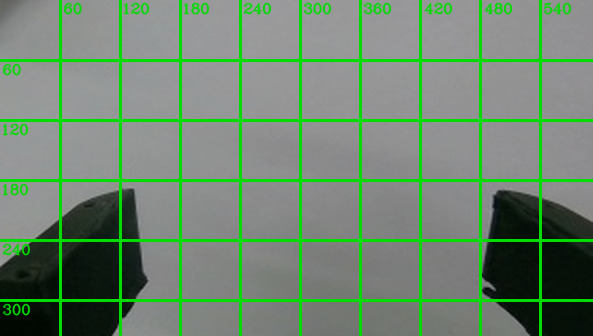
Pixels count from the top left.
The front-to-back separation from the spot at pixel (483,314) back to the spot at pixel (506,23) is 90 millimeters.
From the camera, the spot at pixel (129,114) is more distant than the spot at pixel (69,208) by 31 millimeters.
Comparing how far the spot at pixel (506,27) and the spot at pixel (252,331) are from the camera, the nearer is the spot at pixel (252,331).
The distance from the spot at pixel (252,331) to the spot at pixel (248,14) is 182 millimeters.
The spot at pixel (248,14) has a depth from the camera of 245 millimeters.
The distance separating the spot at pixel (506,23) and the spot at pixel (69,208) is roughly 248 millimeters.
